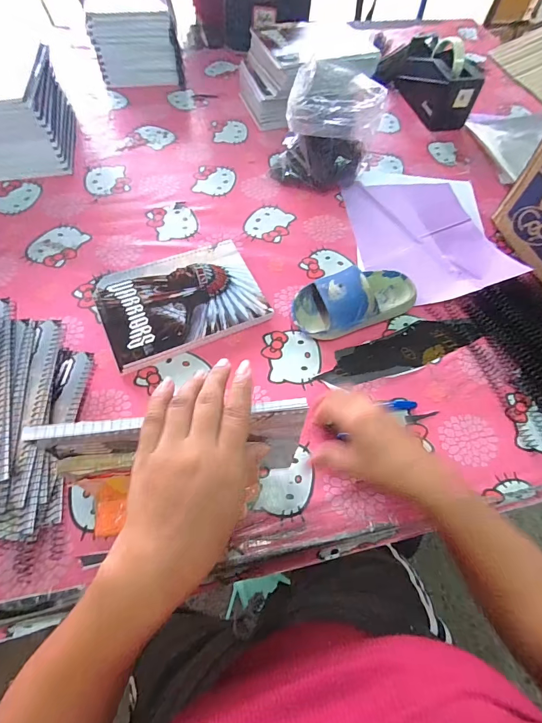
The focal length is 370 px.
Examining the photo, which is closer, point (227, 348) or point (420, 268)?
point (227, 348)

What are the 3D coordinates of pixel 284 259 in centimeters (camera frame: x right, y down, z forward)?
(2.1, -15.5, 56.6)

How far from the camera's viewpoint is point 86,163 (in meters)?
0.646

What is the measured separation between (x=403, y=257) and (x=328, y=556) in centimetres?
43.1

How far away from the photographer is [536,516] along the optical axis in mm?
1292

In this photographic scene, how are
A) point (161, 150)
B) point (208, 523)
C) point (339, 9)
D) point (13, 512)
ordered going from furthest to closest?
point (339, 9), point (161, 150), point (13, 512), point (208, 523)

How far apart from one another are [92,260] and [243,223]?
234 millimetres

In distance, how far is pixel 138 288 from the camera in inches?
19.61

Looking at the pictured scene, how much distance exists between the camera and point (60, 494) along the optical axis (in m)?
0.375

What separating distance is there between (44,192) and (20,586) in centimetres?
56.7

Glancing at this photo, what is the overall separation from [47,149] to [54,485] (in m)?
0.529

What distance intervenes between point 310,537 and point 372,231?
46.2 cm

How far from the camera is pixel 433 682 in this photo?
20.2 cm

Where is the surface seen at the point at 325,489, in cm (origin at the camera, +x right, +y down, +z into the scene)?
(5.8, 13.6, 39.8)

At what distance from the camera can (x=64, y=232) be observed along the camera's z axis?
0.565 metres

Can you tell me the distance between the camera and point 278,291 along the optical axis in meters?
0.534

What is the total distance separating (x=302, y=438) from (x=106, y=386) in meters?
0.240

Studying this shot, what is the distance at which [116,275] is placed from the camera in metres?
0.510

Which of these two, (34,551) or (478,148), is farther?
(478,148)

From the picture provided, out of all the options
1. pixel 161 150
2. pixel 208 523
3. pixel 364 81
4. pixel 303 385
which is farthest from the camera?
pixel 161 150

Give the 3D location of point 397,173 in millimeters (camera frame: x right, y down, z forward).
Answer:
(235, -348, 693)

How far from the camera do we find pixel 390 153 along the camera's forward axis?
0.718m

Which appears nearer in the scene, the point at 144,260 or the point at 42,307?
the point at 42,307
